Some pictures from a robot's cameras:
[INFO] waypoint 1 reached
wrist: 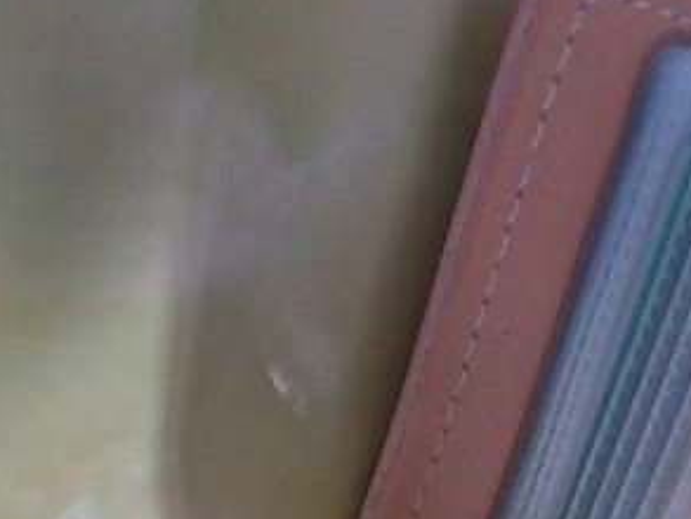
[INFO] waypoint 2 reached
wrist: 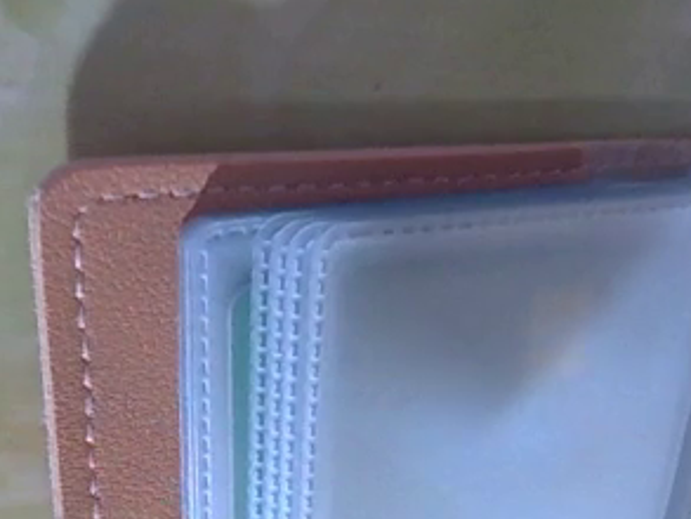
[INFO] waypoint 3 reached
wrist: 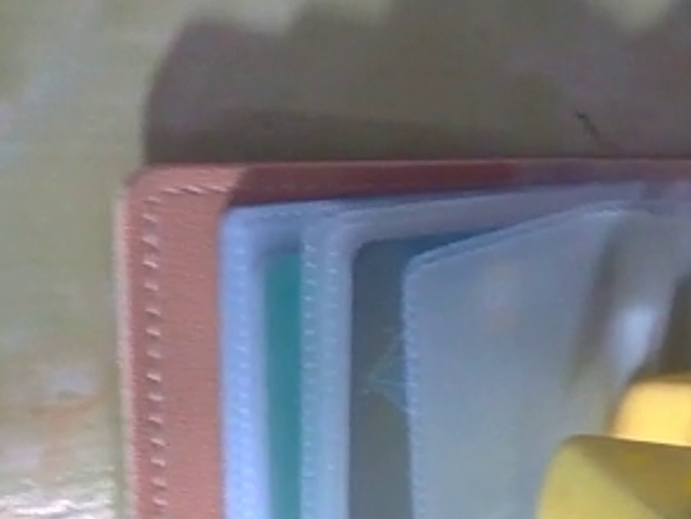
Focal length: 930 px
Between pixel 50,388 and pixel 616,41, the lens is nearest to pixel 50,388.
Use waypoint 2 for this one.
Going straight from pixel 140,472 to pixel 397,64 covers 4.9 centimeters.
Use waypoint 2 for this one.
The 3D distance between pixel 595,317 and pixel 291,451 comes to 3.6 centimeters.
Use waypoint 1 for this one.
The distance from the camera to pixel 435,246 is 7.7 centimeters.
